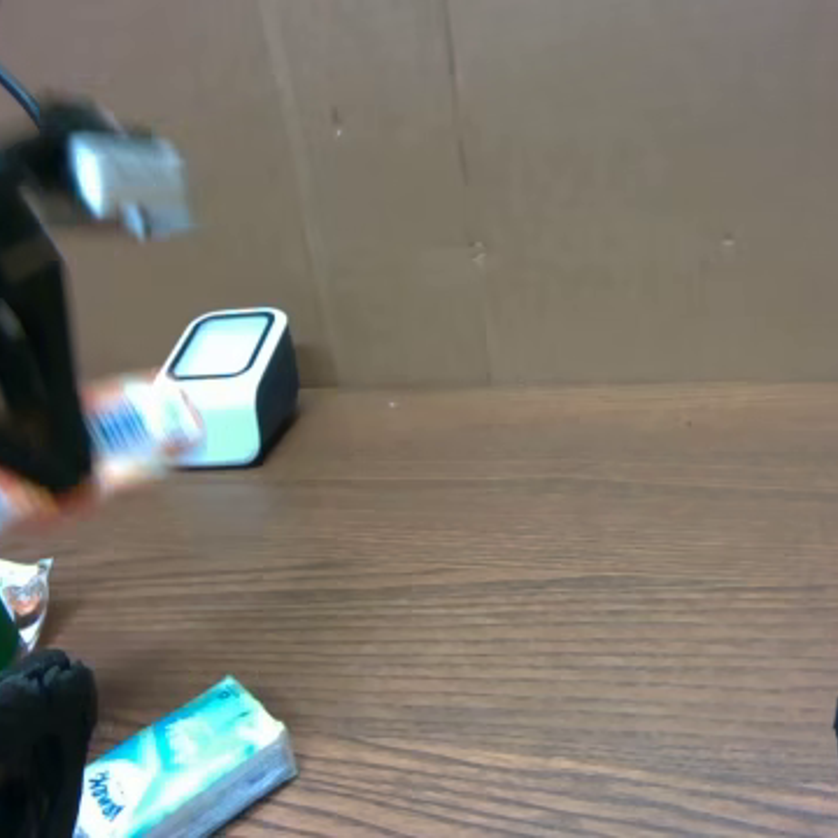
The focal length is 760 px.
Would a small rightward step of the gripper, as seen by the wrist camera, shrink its side-to-side gap to the teal snack packet located at (194, 769)?
no
To grab the teal snack packet located at (194, 769), should the gripper head right or left in the camera's view?
left
